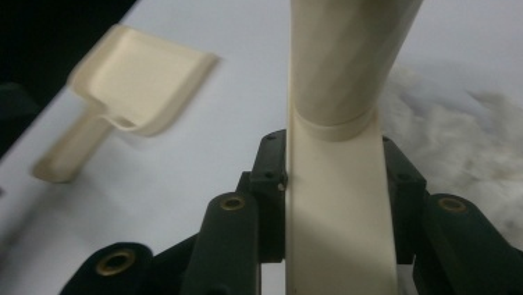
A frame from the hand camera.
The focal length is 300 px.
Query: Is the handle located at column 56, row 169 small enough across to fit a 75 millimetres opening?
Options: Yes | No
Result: Yes
